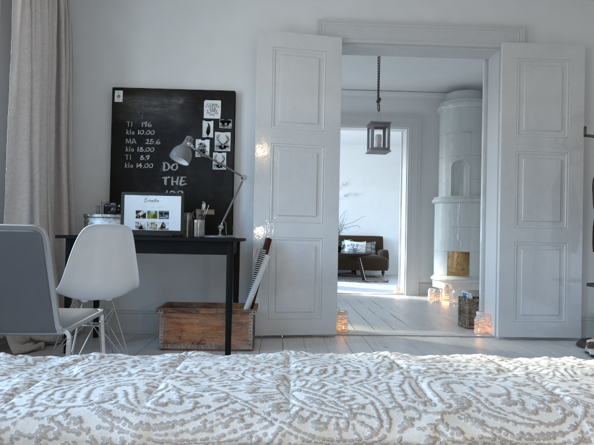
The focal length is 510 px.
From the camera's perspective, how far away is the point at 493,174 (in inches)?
165

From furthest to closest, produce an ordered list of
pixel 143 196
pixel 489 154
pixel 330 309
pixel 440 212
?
pixel 440 212
pixel 489 154
pixel 330 309
pixel 143 196

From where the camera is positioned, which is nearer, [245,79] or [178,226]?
[178,226]

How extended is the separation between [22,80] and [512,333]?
3.92 m

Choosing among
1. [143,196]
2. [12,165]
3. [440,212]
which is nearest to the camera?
[12,165]

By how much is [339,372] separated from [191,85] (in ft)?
12.4

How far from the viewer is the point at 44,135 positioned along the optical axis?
11.4 ft

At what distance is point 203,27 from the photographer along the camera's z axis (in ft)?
13.3

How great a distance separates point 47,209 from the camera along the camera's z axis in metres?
3.51

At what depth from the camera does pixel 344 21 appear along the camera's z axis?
13.3 feet

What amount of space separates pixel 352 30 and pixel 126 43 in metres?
1.79

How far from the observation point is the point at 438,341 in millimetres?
3922

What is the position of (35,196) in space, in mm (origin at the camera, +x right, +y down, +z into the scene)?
(-1677, -226, 3301)

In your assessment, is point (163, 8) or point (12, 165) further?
point (163, 8)

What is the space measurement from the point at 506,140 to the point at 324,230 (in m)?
1.60

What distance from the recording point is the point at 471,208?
655 centimetres

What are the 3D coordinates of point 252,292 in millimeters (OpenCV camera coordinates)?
(-317, 430, 3625)

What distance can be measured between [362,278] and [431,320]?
4.45m

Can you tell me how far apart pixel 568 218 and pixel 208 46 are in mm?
3149

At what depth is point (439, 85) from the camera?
678 cm

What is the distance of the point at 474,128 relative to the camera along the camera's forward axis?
662 centimetres

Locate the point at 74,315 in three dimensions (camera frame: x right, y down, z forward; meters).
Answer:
(-0.86, 0.32, 1.98)

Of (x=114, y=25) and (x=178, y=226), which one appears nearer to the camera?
(x=178, y=226)
